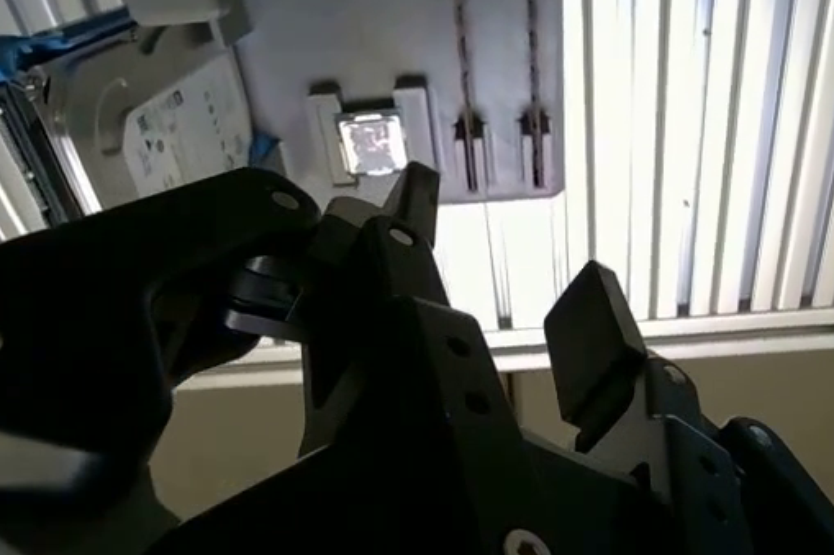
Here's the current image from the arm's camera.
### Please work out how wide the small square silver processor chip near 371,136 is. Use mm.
35 mm.

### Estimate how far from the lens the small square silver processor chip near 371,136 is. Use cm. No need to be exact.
35 cm.

